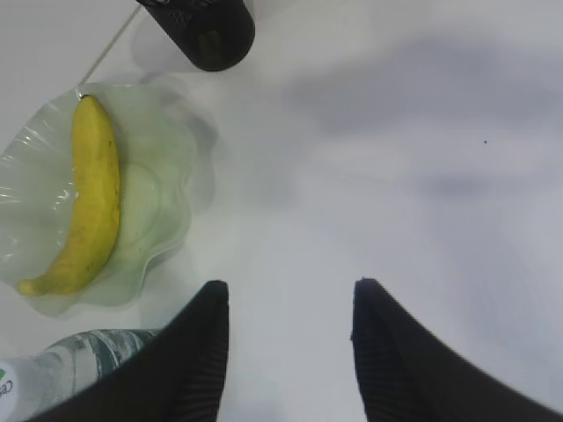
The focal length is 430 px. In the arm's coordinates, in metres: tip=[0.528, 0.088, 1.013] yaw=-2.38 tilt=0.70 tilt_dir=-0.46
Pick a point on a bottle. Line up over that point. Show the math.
Bottle: at (36, 382)
Where the gripper would land: (370, 318)
Error right in the picture ≈ -0.158 m
Error up in the picture ≈ -0.034 m
Picture right, in the arm's axes = (cos(yaw), sin(yaw)) = (cos(-2.38), sin(-2.38)) = (-0.724, -0.690)
Picture up, in the arm's axes = (-sin(yaw), cos(yaw)) = (0.690, -0.724)
Move = error right × picture right + error up × picture up = -0.158 × (-0.724, -0.690) + (-0.034) × (0.690, -0.724) = (0.091, 0.134) m
Goal = tip + move = (0.528, 0.088) + (0.091, 0.134) = (0.619, 0.222) m
Distance to move = √(0.091² + 0.134²) = 0.162 m
Lined up before the move (within 0.02 m)? 0.162 ≥ 0.02, so no
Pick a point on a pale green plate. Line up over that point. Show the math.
Pale green plate: at (155, 144)
Where the gripper would land: (370, 318)
Error right in the picture ≈ -0.203 m
Error up in the picture ≈ 0.166 m
Picture right, in the arm's axes = (cos(yaw), sin(yaw)) = (cos(-2.38), sin(-2.38)) = (-0.724, -0.690)
Picture up, in the arm's axes = (-sin(yaw), cos(yaw)) = (0.690, -0.724)
Move = error right × picture right + error up × picture up = -0.203 × (-0.724, -0.690) + 0.166 × (0.690, -0.724) = (0.262, 0.020) m
Goal = tip + move = (0.528, 0.088) + (0.262, 0.020) = (0.790, 0.108) m
Distance to move = √(0.262² + 0.020²) = 0.263 m
Lined up before the move (within 0.02 m)? 0.263 ≥ 0.02, so no
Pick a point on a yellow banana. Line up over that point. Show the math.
Yellow banana: at (84, 254)
Where the gripper would land: (370, 318)
Error right in the picture ≈ -0.240 m
Error up in the picture ≈ 0.052 m
Picture right, in the arm's axes = (cos(yaw), sin(yaw)) = (cos(-2.38), sin(-2.38)) = (-0.724, -0.690)
Picture up, in the arm's axes = (-sin(yaw), cos(yaw)) = (0.690, -0.724)
Move = error right × picture right + error up × picture up = -0.240 × (-0.724, -0.690) + 0.052 × (0.690, -0.724) = (0.210, 0.128) m
Goal = tip + move = (0.528, 0.088) + (0.210, 0.128) = (0.738, 0.216) m
Distance to move = √(0.210² + 0.128²) = 0.246 m
Lined up before the move (within 0.02 m)? 0.246 ≥ 0.02, so no
